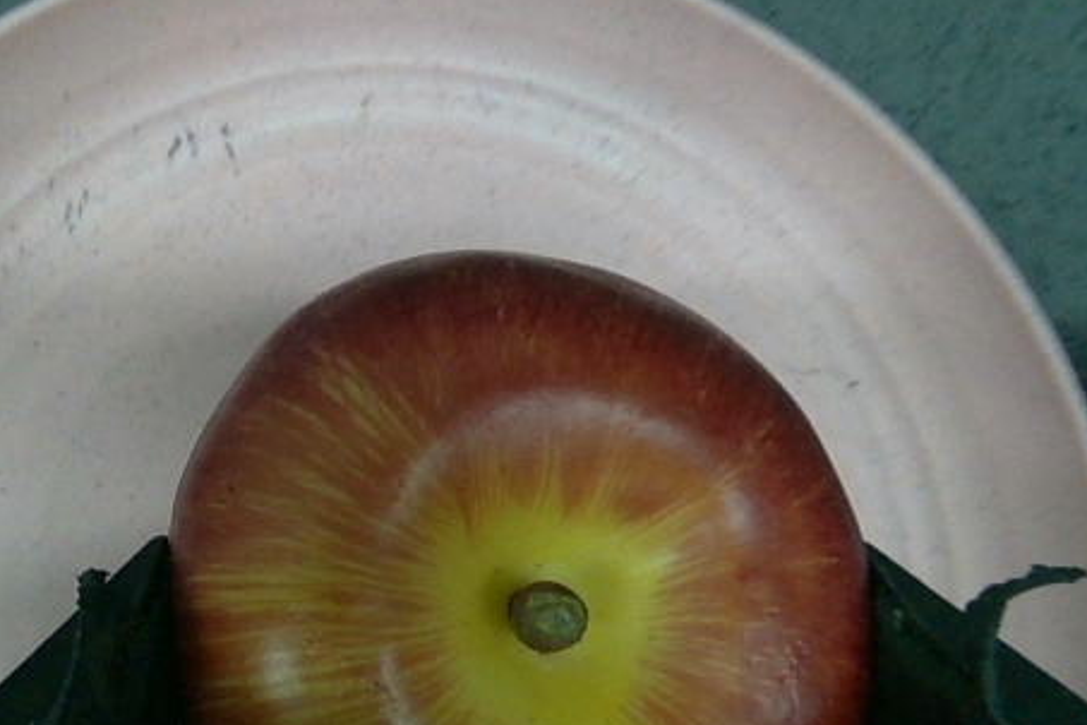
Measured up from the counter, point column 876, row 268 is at 0.8 in.
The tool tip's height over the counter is 2.7 in.
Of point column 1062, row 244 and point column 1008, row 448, point column 1008, row 448 is higher.
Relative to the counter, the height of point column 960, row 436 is 0.7 in.
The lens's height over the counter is 6.6 in.
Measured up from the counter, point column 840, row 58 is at 0.0 in.
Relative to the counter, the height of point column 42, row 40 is 1.1 in.
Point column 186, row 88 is 0.7 in above the counter.
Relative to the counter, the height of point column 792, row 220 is 0.7 in.
